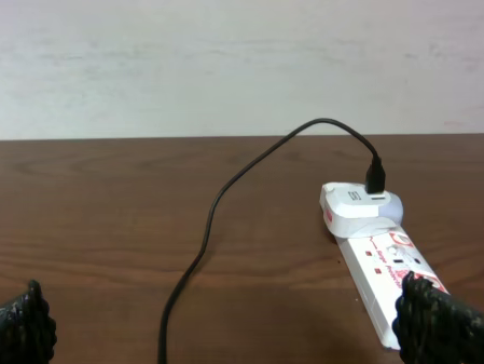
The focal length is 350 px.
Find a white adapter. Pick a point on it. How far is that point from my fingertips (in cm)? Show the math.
Where the fingertips would meet: at (215, 321), depth: about 9.5 cm
White adapter: at (362, 215), depth: about 32.2 cm
Forward = object depth - fingertip depth = 32.2 - 9.5 = 22.7 cm
Right of the fingertips: about 13.5 cm
Down from the fingertips: about -1.4 cm
Straight-line distance = sqrt(forward^2 + right^2 + down^2) = sqrt(22.7^2 + 13.5^2 + (-1.4)^2) = 26.4 cm
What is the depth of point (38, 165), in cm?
53.7
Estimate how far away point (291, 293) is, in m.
0.307
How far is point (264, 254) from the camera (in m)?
0.351
